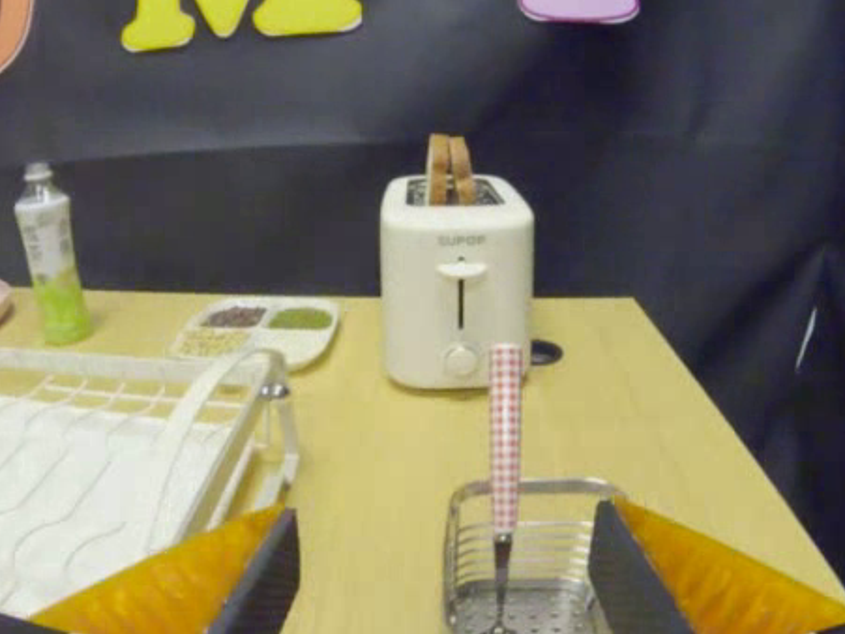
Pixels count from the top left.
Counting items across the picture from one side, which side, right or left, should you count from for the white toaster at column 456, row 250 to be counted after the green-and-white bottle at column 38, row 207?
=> Left.
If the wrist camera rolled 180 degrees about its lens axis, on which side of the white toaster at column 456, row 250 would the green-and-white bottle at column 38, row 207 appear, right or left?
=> Right.
